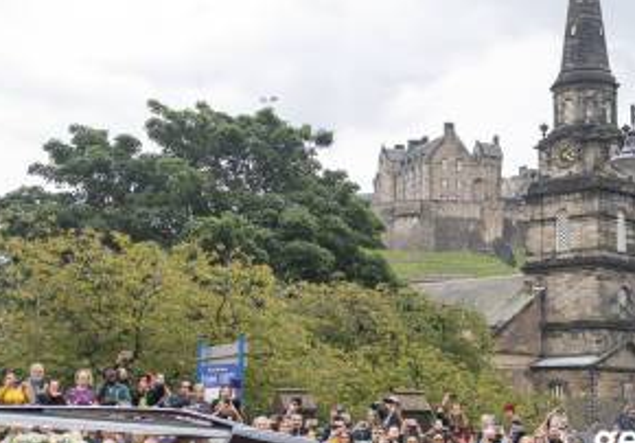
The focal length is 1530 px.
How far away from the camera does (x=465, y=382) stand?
62779 millimetres

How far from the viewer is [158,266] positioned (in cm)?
4305

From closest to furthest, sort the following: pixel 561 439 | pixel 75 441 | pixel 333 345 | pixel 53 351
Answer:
1. pixel 75 441
2. pixel 561 439
3. pixel 53 351
4. pixel 333 345

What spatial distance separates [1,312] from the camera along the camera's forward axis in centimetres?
4440

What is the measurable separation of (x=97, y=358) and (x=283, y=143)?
2741 centimetres

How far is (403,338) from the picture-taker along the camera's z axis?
60.1 metres

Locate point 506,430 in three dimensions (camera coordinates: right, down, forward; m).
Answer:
(3.08, 3.41, 24.66)

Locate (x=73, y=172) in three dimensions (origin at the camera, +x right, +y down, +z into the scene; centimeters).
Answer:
(-980, -196, 6292)

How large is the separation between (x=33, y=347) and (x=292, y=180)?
27.8 metres

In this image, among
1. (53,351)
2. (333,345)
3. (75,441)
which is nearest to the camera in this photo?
(75,441)

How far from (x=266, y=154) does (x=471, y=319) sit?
1498 centimetres

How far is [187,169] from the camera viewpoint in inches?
2433

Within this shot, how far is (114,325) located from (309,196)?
2447cm

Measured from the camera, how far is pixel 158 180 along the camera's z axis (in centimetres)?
6305

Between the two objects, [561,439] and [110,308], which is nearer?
[561,439]

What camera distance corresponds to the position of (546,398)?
234ft

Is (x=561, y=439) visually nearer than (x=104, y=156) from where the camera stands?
Yes

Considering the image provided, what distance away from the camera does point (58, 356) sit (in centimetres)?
4071

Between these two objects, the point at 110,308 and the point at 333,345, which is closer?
the point at 110,308

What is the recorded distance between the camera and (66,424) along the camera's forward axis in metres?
11.7

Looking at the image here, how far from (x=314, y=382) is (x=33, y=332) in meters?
9.64

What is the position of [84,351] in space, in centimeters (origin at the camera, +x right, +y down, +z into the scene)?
(-622, 350, 4141)

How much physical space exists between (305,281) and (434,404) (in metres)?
7.35
